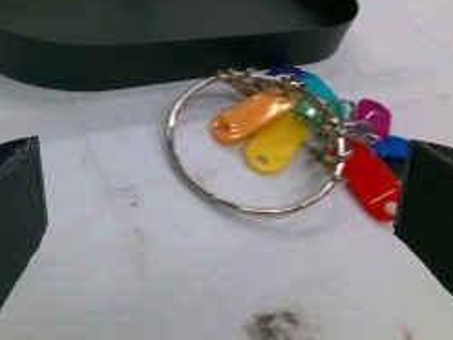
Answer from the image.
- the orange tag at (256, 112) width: 19 mm
